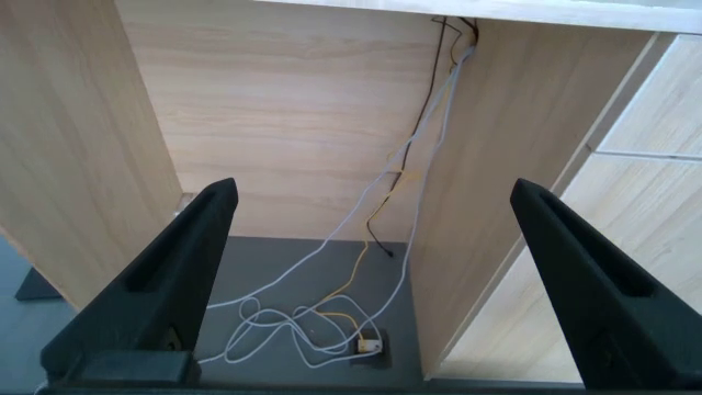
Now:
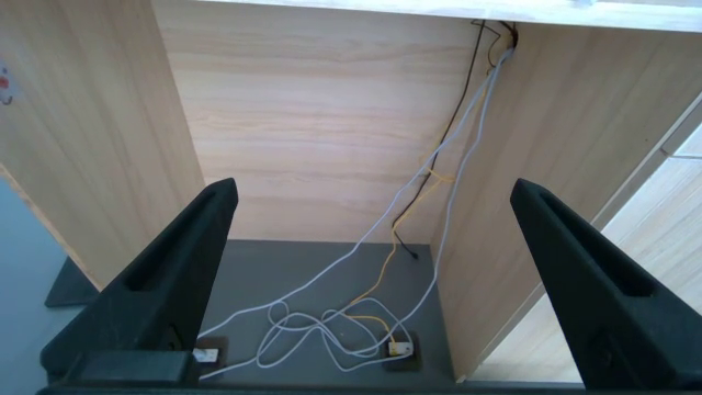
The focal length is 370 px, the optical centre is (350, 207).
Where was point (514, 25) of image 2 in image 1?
[475, 23]
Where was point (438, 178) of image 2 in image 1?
[405, 175]
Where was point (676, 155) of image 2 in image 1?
[599, 151]
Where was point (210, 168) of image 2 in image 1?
[182, 163]
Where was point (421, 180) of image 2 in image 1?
[392, 177]
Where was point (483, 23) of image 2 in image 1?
[444, 20]
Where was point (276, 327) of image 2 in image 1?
[246, 323]
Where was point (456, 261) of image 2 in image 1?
[426, 259]
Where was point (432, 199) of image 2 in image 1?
[405, 197]
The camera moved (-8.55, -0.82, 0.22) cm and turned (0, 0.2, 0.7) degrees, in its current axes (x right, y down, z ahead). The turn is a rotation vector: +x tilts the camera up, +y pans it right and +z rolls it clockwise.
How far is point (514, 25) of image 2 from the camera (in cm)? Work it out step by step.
Same point in image 1: (475, 23)
Lens distortion: small
With the camera's turn undone = (475, 23) rotated by (0, -0.2, -0.7) degrees = (471, 22)
Disparity in x = 471 - 514 = -43 px
Pixels from centre = 471 - 350 = 121 px
Depth = (focal length * move right - pixels from centre * move ahead) / disparity = (370 * (-8.55) - 121 * 0.22) / (-43) = (-3163.5 - 26.62) / (-43) = -3190.12 / (-43) = 74.2 cm
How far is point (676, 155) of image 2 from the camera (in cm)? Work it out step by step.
Same point in image 1: (599, 151)
Lens distortion: small
With the camera's turn undone = (599, 151) rotated by (0, -0.2, -0.7) degrees = (596, 148)
Disparity in x = 596 - 676 = -80 px
Pixels from centre = 596 - 350 = 246 px
Depth = (focal length * move right - pixels from centre * move ahead) / disparity = (370 * (-8.55) - 246 * 0.22) / (-80) = (-3163.5 - 54.12) / (-80) = -3217.62 / (-80) = 40.2 cm
